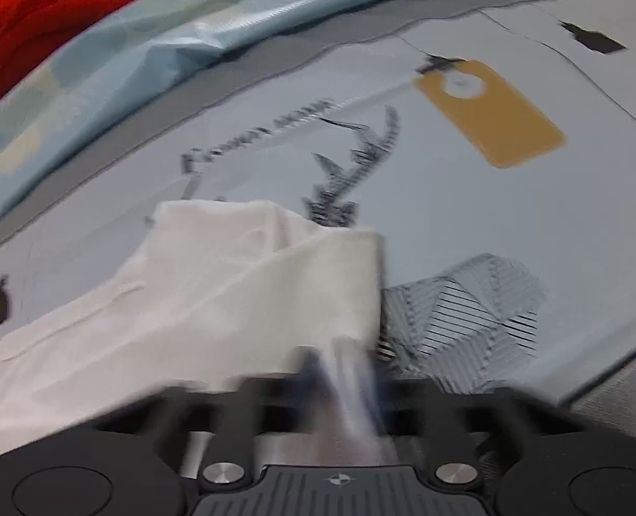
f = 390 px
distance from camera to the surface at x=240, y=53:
37.9 cm
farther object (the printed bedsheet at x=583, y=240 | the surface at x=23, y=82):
The surface at x=23, y=82
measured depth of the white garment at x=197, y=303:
18.9 cm
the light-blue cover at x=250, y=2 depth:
42.8 cm
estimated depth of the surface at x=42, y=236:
31.8 cm
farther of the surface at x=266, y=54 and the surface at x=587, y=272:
The surface at x=266, y=54
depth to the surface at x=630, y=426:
11.9 cm
